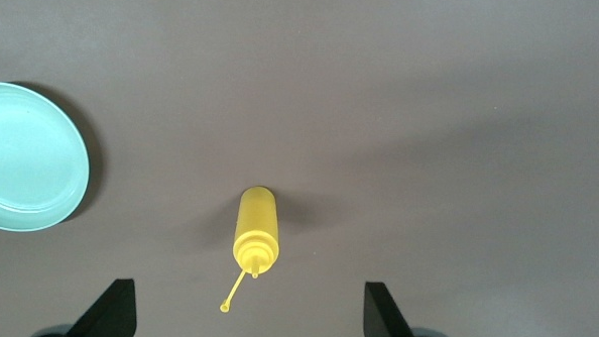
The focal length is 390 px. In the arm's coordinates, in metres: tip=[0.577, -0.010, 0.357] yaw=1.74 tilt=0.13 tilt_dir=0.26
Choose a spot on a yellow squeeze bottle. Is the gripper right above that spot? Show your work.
Yellow squeeze bottle: pixel (257, 226)
Where the gripper would land: (264, 127)
Error right in the image ≈ -0.007 m
Error up in the image ≈ -0.082 m
Image right, in the arm's axes = (cos(yaw), sin(yaw)) = (cos(1.74), sin(1.74)) = (-0.168, 0.986)
Image up, in the arm's axes = (-sin(yaw), cos(yaw)) = (-0.986, -0.168)
Move = error right · image right + error up · image up = -0.007 · (-0.168, 0.986) + (-0.082) · (-0.986, -0.168) = (0.082, 0.007) m
Target = tip + move = (0.577, -0.010) + (0.082, 0.007) = (0.659, -0.003) m
Distance to move = √(0.082² + 0.007²) = 0.082 m
Lined up (within 0.02 m)? 0.082 ≥ 0.02, so no
